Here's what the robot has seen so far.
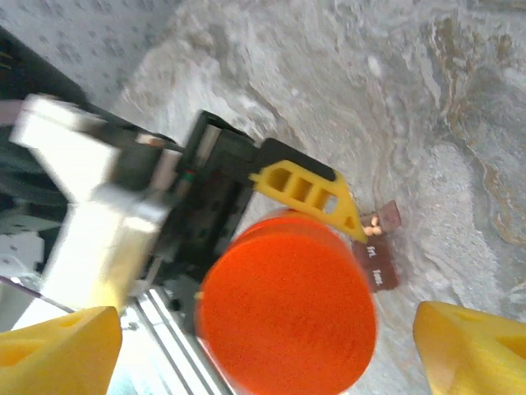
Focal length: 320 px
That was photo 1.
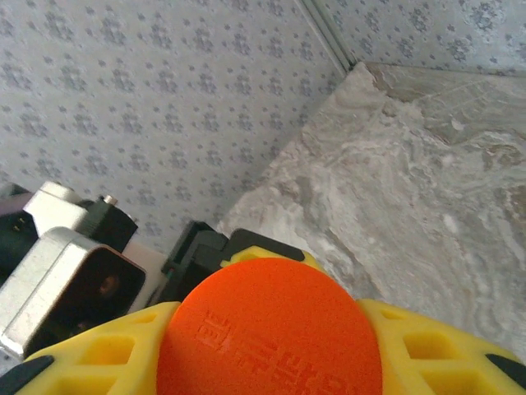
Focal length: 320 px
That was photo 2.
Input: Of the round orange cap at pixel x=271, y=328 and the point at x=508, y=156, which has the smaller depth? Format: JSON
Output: {"answer": "round orange cap at pixel x=271, y=328"}
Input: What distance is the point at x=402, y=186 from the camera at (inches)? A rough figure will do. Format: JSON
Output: {"answer_in": 21}
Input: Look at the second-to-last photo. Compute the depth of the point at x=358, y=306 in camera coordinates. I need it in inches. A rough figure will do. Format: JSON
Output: {"answer_in": 3}
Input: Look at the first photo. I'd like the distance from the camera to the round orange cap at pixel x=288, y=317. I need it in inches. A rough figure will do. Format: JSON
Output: {"answer_in": 3}
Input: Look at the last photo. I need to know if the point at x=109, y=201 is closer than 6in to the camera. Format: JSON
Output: {"answer": true}
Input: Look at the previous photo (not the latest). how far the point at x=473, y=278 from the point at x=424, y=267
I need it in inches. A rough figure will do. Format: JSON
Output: {"answer_in": 2}
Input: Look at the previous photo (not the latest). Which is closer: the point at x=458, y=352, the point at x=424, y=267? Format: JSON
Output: {"answer": "point at x=458, y=352"}
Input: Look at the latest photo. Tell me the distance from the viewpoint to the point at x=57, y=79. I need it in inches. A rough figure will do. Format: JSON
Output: {"answer_in": 23}
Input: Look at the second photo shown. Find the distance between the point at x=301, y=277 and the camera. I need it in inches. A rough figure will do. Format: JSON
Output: {"answer_in": 3}
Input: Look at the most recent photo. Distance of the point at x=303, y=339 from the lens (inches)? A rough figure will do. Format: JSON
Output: {"answer_in": 3}
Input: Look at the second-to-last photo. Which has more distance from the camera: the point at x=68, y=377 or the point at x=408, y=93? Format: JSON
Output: {"answer": "point at x=408, y=93"}
